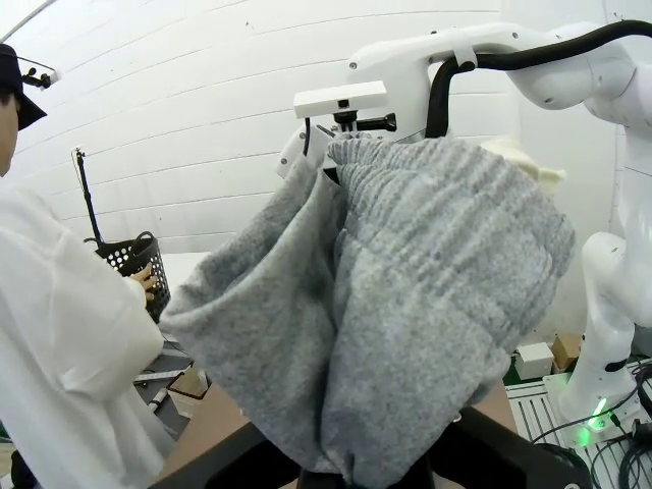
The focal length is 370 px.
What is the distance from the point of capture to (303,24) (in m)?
1.49

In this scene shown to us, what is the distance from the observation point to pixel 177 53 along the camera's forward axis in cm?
158.7

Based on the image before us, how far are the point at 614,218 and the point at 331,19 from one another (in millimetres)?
1717

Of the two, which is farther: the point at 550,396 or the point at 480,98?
the point at 480,98

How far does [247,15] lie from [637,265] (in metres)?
1.78

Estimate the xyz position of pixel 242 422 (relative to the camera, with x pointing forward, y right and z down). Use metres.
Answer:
(0.606, -0.147, 0.314)

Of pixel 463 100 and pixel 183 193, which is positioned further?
pixel 183 193

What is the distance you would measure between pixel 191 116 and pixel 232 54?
0.38 metres

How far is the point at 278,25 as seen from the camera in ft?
4.92

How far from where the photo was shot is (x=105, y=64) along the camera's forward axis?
1641mm

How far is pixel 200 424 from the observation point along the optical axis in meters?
0.60

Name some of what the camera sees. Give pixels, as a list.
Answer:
- fabric [408,305]

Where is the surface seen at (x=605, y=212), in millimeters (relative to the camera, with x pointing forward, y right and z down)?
(1474, 1424, -186)

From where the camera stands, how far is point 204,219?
1842mm

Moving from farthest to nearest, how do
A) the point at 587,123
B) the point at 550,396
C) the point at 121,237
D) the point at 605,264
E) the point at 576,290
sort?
the point at 121,237, the point at 576,290, the point at 587,123, the point at 550,396, the point at 605,264

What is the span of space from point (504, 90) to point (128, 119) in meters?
1.93

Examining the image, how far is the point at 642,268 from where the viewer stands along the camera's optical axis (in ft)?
1.39

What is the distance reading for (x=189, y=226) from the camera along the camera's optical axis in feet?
6.13
